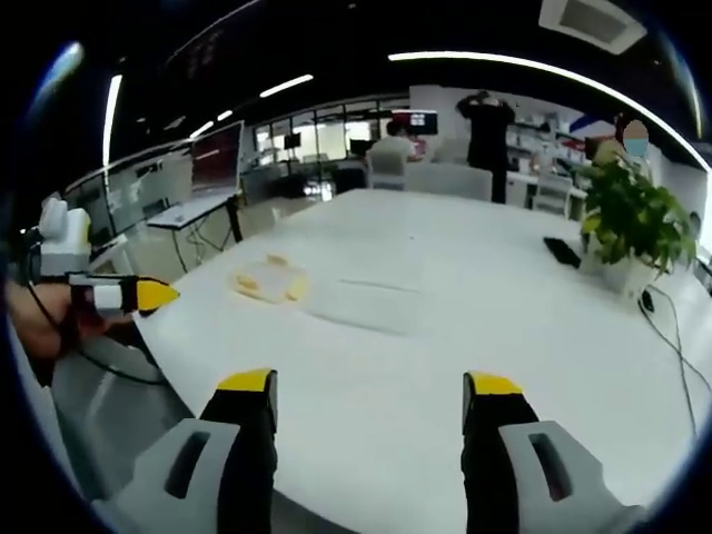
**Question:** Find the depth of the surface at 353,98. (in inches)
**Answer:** roughly 177.6 inches

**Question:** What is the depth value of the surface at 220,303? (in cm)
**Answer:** roughly 39.4 centimetres

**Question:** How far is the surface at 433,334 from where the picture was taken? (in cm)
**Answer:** roughly 31.2 centimetres

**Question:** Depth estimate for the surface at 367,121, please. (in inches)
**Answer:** roughly 187.2 inches

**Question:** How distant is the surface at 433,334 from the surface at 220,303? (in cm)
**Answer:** roughly 38.5 centimetres

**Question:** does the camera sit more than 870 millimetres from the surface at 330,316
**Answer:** no

